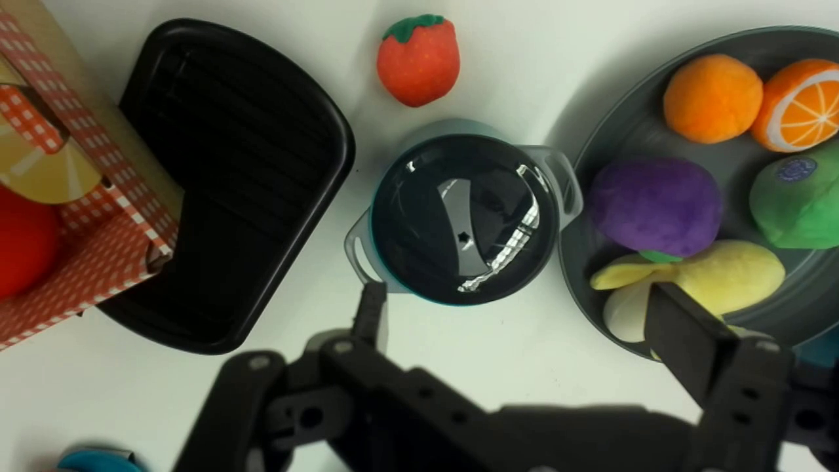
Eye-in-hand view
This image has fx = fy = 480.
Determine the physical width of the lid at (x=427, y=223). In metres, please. approximately 0.111 metres
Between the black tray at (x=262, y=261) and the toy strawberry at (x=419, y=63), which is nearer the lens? the toy strawberry
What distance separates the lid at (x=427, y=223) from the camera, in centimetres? approximately 28.8 centimetres
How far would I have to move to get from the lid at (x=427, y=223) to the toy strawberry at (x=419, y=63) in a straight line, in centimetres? approximately 9.9 centimetres
